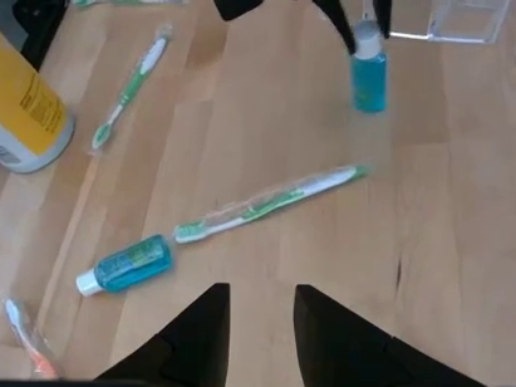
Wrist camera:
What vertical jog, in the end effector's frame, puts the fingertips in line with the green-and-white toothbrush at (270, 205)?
Down 0.051 metres
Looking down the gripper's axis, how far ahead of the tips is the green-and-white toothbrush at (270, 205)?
0.264 metres
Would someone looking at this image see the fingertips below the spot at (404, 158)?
Yes
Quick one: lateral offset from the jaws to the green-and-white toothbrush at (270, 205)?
Right 0.033 metres
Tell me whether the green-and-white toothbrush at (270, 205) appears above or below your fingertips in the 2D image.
Above
